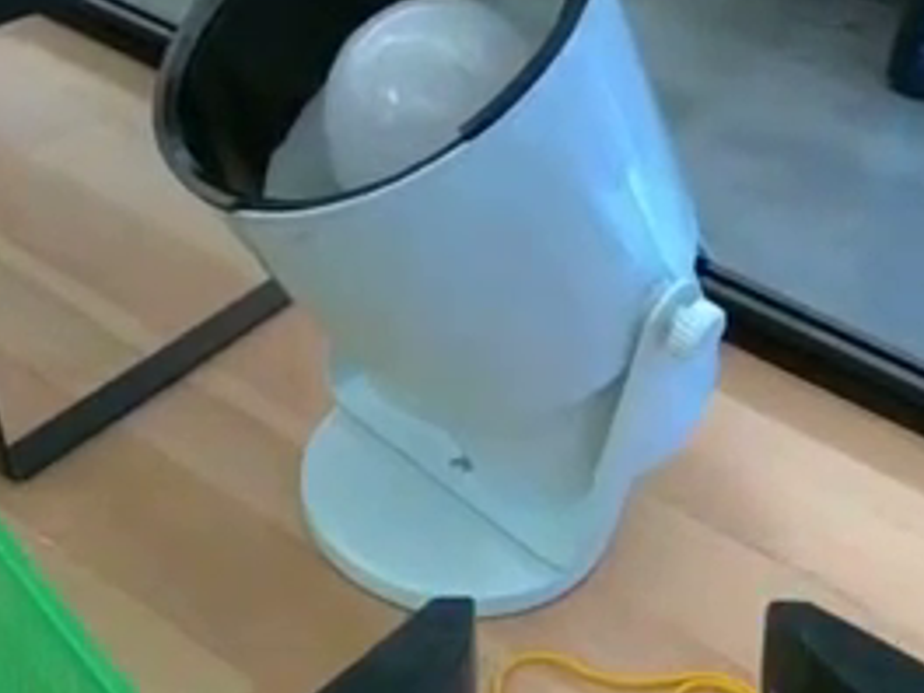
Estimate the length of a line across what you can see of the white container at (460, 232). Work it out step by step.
Real size ≈ 9.9 cm
Edges: (285, 292), (677, 161)
Apparent size = sqrt((677 - 285)^2 + (292 - 161)^2) = 413 px
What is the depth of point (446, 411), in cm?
30.0
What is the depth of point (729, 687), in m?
0.342
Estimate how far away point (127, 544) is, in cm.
35.0
